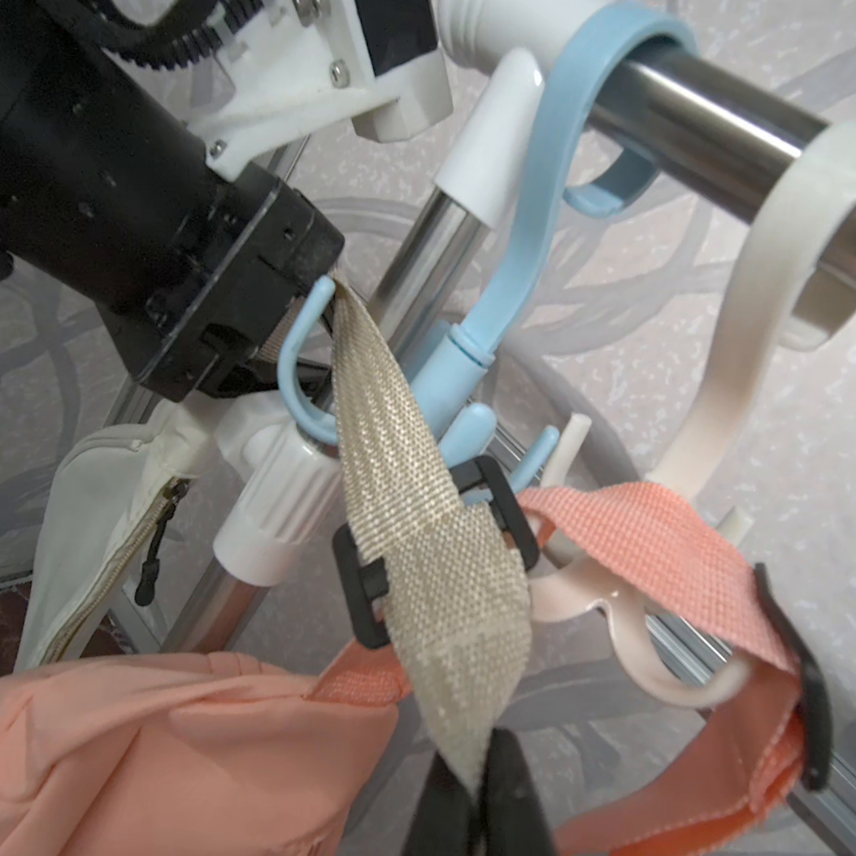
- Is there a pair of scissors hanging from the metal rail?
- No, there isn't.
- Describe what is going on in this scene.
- A beige strap is held in the gripper at the bottom of the view, and it runs up to a light blue hook where a black robot arm's gripper is also close by. A cream hook on the same metal rail holds a coral strap, and coral and off-white bags are on the left. Behind them are metal poles with white fittings and a pale patterned surface.
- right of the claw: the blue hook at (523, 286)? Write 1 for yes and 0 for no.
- 1
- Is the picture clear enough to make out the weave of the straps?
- Yes, the weave of the nearer straps shows up clearly.
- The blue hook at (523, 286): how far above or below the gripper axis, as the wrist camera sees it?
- up 59 mm
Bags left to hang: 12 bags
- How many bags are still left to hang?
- There are 12 bags left to hang.
